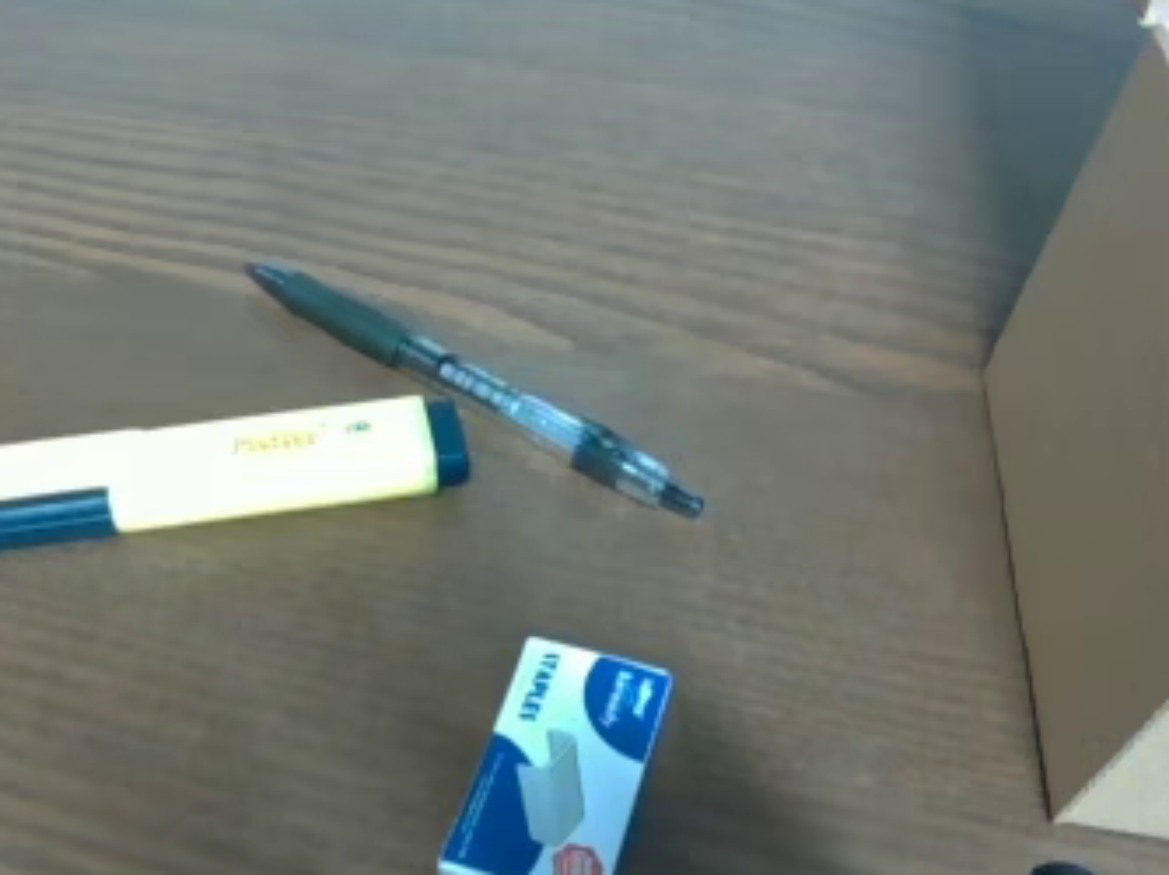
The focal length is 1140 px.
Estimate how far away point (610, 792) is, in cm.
21.1
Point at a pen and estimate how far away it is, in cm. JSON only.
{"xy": [600, 453], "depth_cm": 27.9}
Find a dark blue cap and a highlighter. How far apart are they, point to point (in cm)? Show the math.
Dark blue cap: at (50, 519), depth ≈ 25.7 cm
Highlighter: at (281, 463), depth ≈ 26.5 cm
Difference in the image plane ≈ 5.3 cm
Depth difference = 26.5 − 25.7 = 0.8 cm
Total distance = √(difference in the image plane² + depth difference²) = √(5.3² + 0.8²) = 5.4 cm
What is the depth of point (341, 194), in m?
0.35
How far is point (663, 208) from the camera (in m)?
0.35
